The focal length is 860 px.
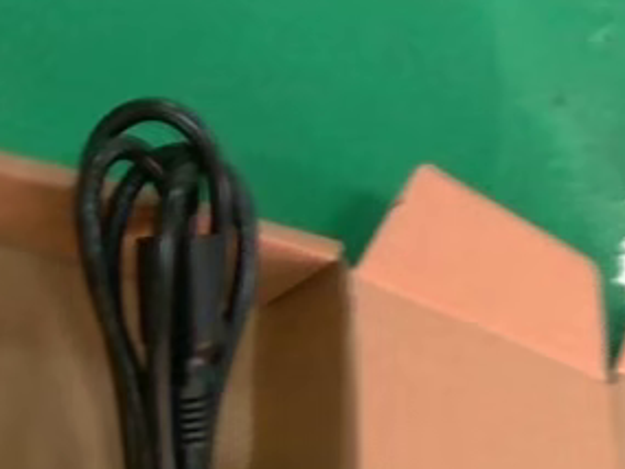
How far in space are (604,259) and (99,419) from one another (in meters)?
0.254

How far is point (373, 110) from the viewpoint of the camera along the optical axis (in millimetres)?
369

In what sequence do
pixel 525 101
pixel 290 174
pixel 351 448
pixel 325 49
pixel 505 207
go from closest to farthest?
pixel 351 448 → pixel 290 174 → pixel 325 49 → pixel 505 207 → pixel 525 101

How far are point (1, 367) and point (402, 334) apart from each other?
127mm

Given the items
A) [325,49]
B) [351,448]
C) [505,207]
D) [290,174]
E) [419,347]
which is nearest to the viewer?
[351,448]

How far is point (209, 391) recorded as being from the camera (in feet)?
0.735

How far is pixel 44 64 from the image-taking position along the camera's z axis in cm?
29.3

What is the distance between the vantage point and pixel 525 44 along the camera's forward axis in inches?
17.13

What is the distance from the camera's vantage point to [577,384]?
366mm

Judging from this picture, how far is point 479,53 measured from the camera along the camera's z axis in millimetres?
415

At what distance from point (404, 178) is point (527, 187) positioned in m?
0.069

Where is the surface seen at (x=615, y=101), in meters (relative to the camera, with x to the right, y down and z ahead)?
(0.152, -0.068, 0.458)

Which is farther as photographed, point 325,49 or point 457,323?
point 325,49

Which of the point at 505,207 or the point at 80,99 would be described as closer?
the point at 80,99

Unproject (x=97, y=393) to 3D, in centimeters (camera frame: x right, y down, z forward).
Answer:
(-6.9, 5.1, 26.9)

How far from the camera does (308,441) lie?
0.877 feet

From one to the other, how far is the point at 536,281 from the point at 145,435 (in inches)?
7.24

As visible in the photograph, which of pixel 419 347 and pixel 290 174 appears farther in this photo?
pixel 290 174

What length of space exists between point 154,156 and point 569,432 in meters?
0.213

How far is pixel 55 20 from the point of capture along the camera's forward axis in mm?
301

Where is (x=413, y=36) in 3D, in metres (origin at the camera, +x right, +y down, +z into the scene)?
(0.044, -0.090, 0.396)

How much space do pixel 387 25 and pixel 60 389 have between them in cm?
22.1

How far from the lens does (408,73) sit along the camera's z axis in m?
0.388
